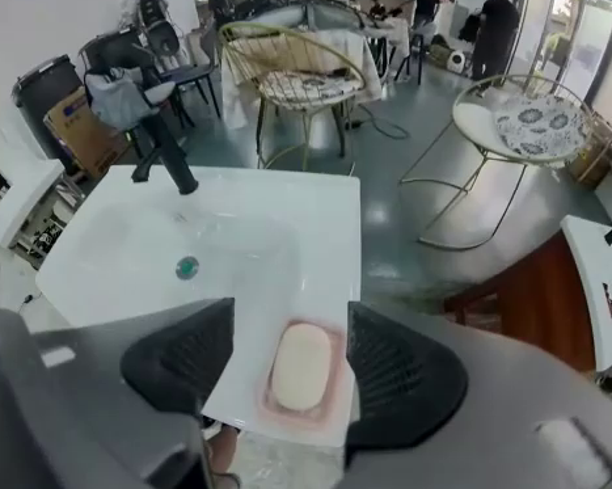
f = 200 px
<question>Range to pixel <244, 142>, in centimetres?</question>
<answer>120.8 centimetres.</answer>
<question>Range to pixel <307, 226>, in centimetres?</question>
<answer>32.4 centimetres.</answer>
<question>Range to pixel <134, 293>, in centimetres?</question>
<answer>37.7 centimetres.</answer>
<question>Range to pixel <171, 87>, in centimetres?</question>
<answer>88.1 centimetres.</answer>
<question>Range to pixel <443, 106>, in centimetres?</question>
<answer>154.3 centimetres.</answer>
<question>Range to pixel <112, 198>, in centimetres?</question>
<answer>36.8 centimetres.</answer>
